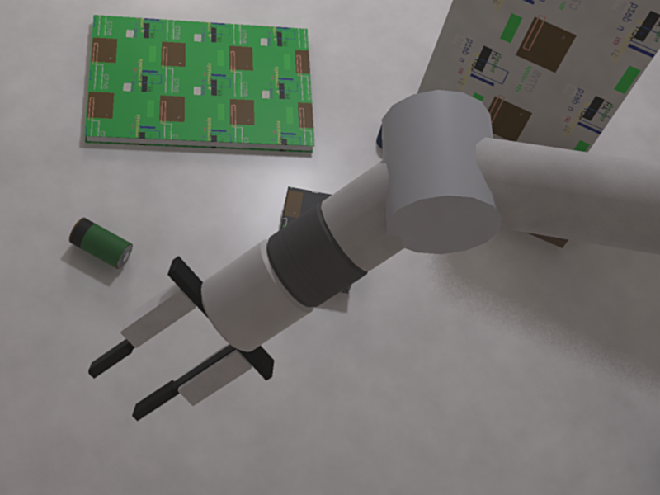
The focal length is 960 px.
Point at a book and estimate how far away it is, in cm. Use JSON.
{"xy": [199, 85], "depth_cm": 96.0}
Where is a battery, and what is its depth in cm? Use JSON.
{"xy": [101, 242], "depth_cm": 84.4}
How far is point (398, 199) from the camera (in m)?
0.548
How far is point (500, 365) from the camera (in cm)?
87.7
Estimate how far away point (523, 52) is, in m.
0.878
